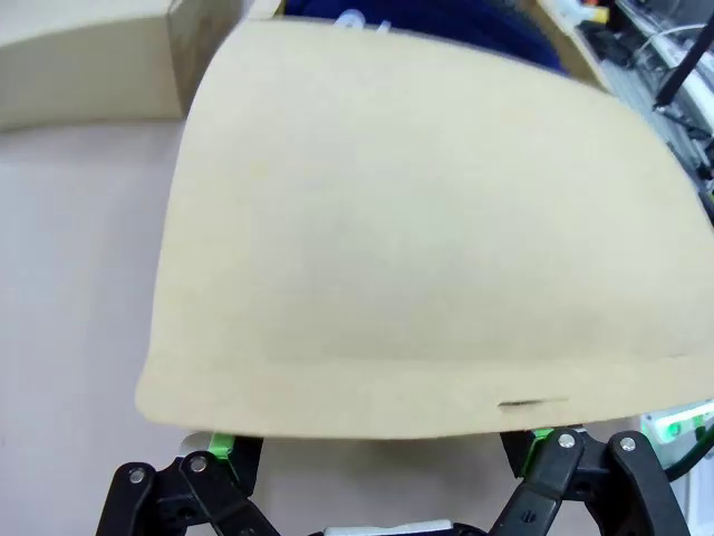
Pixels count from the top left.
The distance from the camera to point (85, 241) is 8.5 in.
The distance from the camera to point (336, 395) is 4.2 in.
The distance from the camera to point (16, 229) is 8.3 in.
The distance from the camera to point (623, 356) is 4.8 in.
The distance from the camera to point (118, 418) is 6.8 in.
The distance from the camera to point (224, 293) is 4.5 in.
A straight line from point (224, 293) to point (336, 395) would be 1.7 in long.
